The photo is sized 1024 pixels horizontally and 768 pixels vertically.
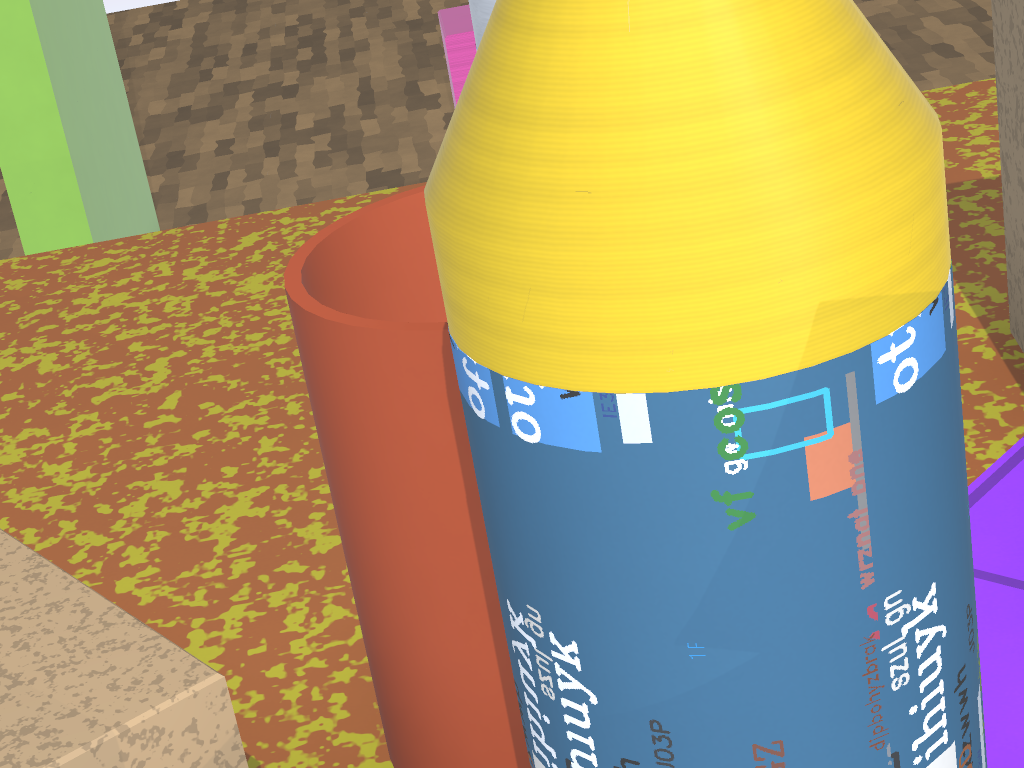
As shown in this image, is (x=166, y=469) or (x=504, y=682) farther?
(x=166, y=469)

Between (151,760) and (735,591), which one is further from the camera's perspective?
(151,760)

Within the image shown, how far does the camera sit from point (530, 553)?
10.46 inches

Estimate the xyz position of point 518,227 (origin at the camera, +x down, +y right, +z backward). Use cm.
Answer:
(-1.9, 0.1, -24.1)

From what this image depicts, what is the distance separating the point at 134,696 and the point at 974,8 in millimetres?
3390

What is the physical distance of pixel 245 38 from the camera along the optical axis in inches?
164.74

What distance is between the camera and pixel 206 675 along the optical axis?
0.336m

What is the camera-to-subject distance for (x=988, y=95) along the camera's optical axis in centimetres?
67.4

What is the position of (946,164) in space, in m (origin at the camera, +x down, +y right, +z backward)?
(-0.069, 0.136, -0.620)

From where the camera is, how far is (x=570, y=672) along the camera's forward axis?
27.0cm

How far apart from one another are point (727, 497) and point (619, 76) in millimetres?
54

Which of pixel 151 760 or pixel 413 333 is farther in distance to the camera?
pixel 151 760

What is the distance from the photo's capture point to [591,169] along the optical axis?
0.237 m

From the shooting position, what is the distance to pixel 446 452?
0.318 meters

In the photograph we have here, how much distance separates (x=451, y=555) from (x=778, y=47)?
4.76 inches

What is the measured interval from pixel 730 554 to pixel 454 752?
113 mm

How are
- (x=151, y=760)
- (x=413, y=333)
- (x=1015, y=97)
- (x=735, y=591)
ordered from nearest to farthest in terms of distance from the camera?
(x=735, y=591) → (x=413, y=333) → (x=151, y=760) → (x=1015, y=97)

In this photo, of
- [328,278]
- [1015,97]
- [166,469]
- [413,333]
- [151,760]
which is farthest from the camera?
[166,469]

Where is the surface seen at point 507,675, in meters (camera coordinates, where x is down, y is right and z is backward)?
(0.049, -0.001, -0.335)

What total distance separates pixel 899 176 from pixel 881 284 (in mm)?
13

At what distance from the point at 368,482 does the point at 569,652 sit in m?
0.073

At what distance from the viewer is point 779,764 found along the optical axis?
264 millimetres

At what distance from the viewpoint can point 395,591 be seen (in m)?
0.339
